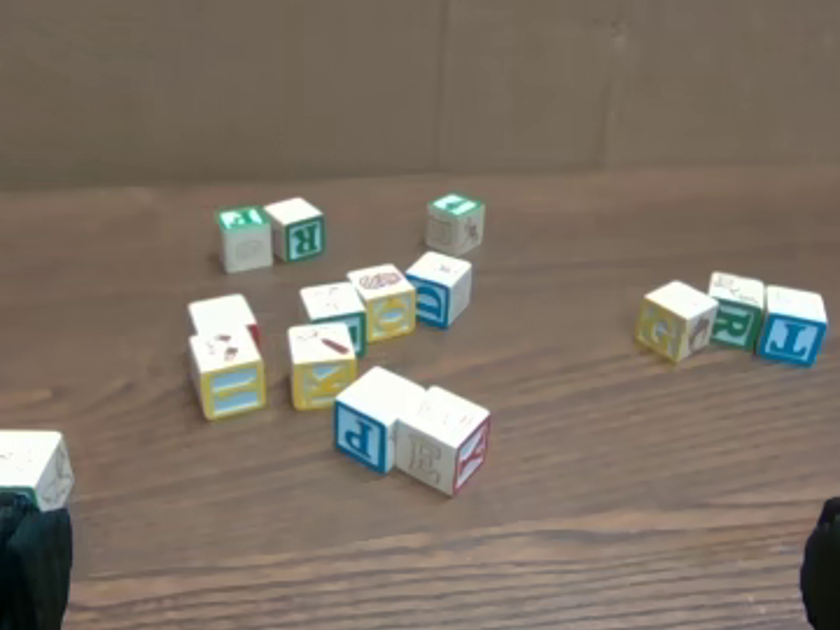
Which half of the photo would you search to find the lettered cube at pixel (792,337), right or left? right
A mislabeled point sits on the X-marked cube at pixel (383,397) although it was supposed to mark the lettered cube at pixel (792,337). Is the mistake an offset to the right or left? left
